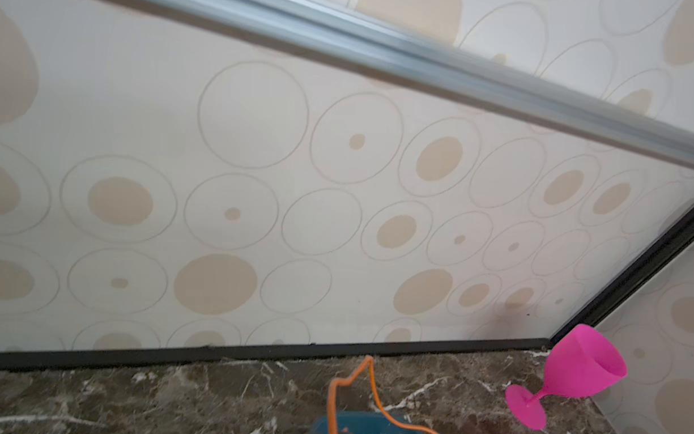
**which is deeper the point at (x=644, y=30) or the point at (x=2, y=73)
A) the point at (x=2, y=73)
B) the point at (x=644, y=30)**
B)

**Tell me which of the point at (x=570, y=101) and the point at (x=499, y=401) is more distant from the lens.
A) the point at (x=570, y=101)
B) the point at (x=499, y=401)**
B)

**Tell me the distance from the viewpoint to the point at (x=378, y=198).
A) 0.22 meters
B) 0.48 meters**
B)

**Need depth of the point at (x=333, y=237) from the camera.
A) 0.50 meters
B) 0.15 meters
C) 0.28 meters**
A)

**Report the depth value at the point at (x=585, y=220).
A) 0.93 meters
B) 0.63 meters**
B)

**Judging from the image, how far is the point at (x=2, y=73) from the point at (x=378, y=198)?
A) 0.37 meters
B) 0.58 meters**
A)

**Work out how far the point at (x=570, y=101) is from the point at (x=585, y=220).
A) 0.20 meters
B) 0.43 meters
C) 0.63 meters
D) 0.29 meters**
D)

